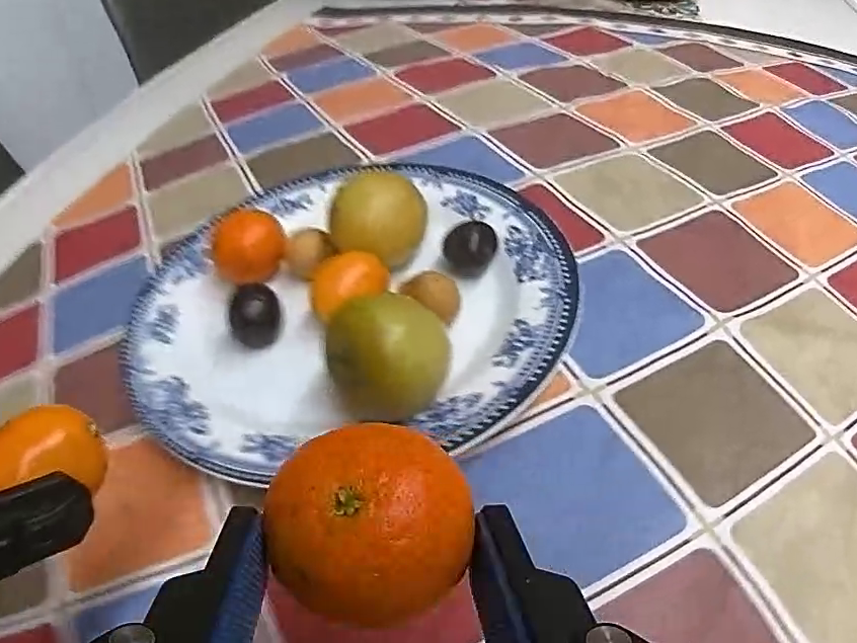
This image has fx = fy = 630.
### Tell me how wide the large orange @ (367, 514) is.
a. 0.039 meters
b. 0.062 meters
a.

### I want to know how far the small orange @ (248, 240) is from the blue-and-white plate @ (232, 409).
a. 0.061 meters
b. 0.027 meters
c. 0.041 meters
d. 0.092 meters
d.

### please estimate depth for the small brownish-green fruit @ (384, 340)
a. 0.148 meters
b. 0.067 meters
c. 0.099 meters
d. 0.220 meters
d.

